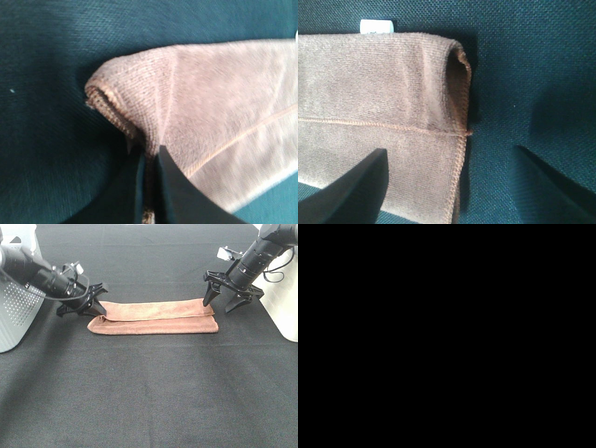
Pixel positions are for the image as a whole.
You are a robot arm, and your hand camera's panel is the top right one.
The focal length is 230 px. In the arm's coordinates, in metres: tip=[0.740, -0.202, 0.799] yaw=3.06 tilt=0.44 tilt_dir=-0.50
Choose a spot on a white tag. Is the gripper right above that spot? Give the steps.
White tag: at (376, 26)
Spot straight below the gripper: (461, 148)
Gap right in the image ≈ -0.066 m
Gap up in the image ≈ 0.075 m
Image right, in the arm's axes = (cos(yaw), sin(yaw)) = (cos(3.06), sin(3.06)) = (-0.997, 0.082)
Image up, in the arm's axes = (-sin(yaw), cos(yaw)) = (-0.082, -0.997)
Move = gap right × image right + gap up × image up = -0.066 × (-0.997, 0.082) + 0.075 × (-0.082, -0.997) = (0.060, -0.080) m
Target = tip + move = (0.740, -0.202) + (0.060, -0.080) = (0.800, -0.282) m
Distance to move = √(0.060² + (-0.080)²) = 0.100 m
Lined up (within 0.02 m)? 0.100 ≥ 0.02, so no
